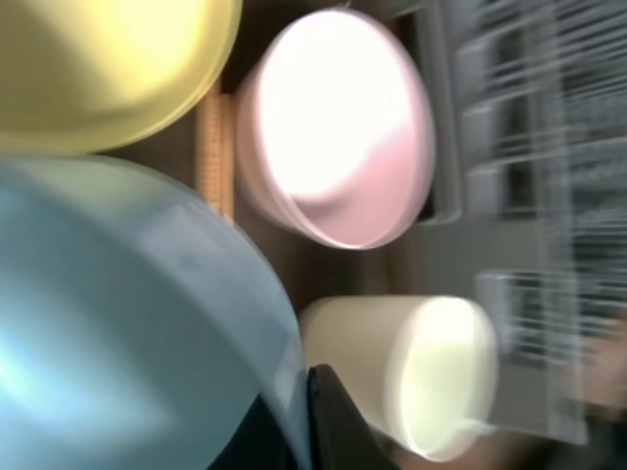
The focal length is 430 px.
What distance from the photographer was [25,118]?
164 millimetres

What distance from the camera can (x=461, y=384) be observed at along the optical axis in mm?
223

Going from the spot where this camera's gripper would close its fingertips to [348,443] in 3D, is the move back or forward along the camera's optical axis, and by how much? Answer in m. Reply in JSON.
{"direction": "back", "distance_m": 0.032}

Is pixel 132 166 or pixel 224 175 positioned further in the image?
pixel 224 175

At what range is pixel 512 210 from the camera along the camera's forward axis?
27.2 cm

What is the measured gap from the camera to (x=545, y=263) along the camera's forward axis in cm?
26.1

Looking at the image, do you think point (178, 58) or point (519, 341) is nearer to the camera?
point (178, 58)

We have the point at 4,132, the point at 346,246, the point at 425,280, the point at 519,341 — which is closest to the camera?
the point at 4,132

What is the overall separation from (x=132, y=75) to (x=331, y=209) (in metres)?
0.132

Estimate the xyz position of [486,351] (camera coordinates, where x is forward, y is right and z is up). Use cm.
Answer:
(23.4, 9.4, -6.4)

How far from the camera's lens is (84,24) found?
0.581ft

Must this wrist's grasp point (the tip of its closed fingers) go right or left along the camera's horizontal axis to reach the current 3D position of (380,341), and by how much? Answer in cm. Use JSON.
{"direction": "right", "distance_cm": 3.6}

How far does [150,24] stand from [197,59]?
2.6 centimetres

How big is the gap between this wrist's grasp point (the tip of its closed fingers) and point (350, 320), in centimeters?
13.2

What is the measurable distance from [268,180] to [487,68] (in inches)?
6.72

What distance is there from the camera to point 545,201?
25.7 cm

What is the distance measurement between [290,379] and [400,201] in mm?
183

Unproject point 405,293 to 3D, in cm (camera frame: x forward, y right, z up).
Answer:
(32.8, 7.0, -4.5)

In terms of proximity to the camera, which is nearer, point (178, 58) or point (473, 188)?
point (178, 58)

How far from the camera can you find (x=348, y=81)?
251 mm

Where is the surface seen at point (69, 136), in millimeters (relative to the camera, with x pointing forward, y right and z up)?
(171, -101, 41)

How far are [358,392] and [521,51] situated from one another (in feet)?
0.708

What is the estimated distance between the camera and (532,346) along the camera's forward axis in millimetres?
278

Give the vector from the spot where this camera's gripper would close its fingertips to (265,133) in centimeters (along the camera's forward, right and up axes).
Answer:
(9.4, -1.7, 7.9)

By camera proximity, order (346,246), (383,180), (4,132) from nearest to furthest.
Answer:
(4,132), (346,246), (383,180)

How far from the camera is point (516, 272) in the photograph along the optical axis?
0.908ft

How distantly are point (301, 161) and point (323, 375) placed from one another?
7.47 inches
